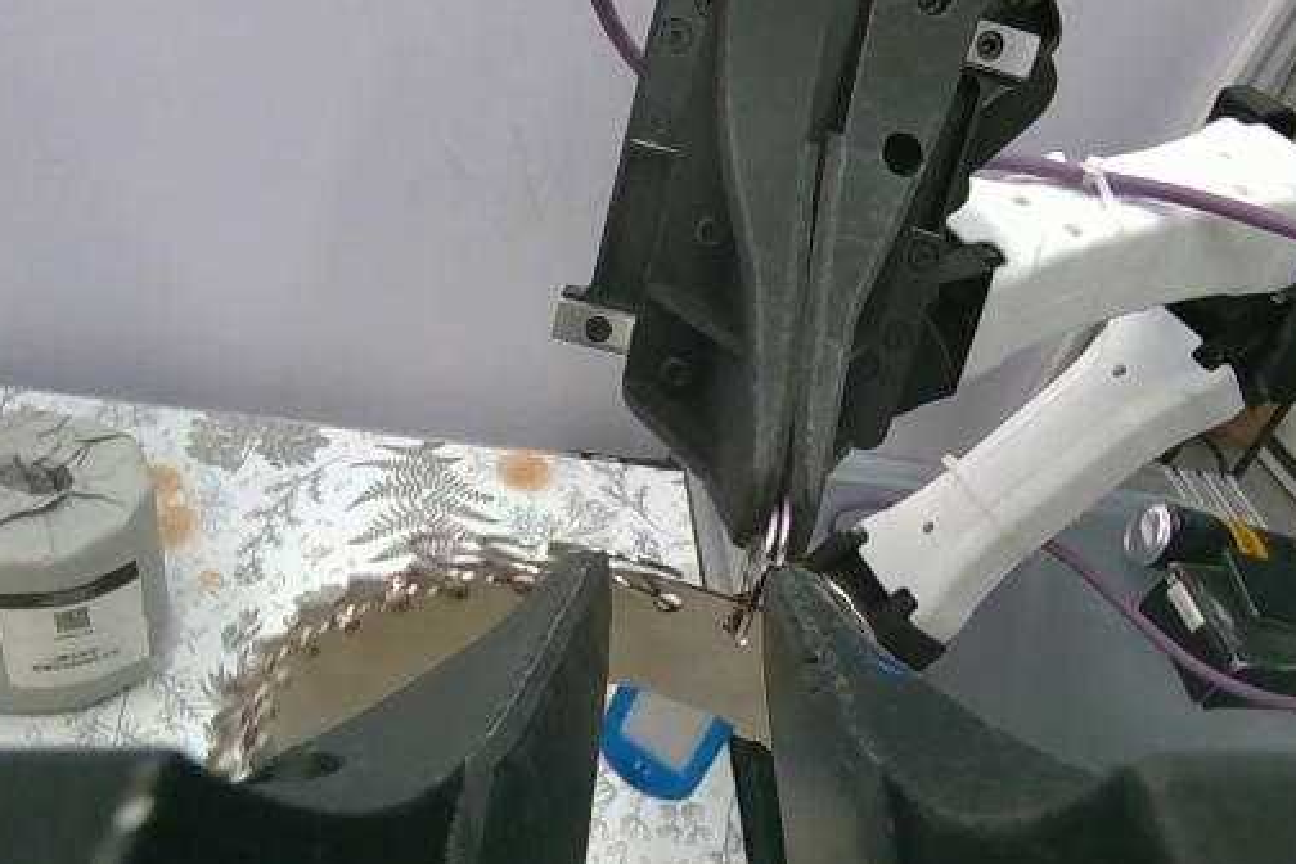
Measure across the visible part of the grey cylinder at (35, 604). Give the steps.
Real size ≈ 14.8 cm
Edge pixels: (8, 414), (50, 709)
Size in the image = √((50 - 8)² + (709 - 414)²) = 298 px
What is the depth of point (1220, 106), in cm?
44.2
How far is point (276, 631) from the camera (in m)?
0.579
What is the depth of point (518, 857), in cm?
7.4
